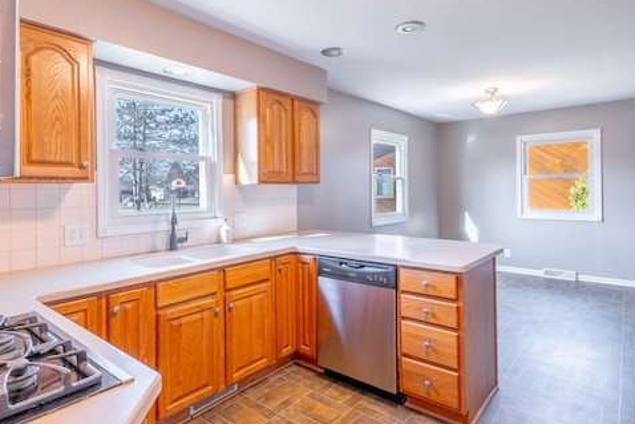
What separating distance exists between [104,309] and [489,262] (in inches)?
83.6

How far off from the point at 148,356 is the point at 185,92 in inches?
70.2

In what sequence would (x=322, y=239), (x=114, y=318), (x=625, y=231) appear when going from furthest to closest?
(x=625, y=231), (x=322, y=239), (x=114, y=318)

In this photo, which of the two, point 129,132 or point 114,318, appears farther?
point 129,132

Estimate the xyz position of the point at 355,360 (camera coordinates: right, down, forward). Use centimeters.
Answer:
(25, 95, 245)

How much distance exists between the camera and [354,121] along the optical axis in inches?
171

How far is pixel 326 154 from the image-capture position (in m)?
3.98

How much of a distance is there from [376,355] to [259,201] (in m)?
1.58

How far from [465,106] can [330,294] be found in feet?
11.8

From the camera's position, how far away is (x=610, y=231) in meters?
4.79

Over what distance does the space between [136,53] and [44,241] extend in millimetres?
1157

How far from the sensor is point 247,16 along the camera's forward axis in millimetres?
2280

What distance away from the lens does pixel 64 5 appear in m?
1.77

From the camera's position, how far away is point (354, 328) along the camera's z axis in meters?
2.43

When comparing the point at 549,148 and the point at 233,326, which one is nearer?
the point at 233,326

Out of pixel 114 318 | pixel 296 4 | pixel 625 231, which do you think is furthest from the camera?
pixel 625 231

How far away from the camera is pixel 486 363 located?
2.28 meters

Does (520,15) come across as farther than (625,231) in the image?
No

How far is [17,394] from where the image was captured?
781mm

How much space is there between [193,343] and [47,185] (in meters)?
1.18

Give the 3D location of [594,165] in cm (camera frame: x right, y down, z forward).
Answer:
(364, -62, 482)

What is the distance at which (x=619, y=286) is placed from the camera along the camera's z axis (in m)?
4.71

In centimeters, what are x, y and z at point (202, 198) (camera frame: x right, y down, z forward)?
(-90, -11, 291)
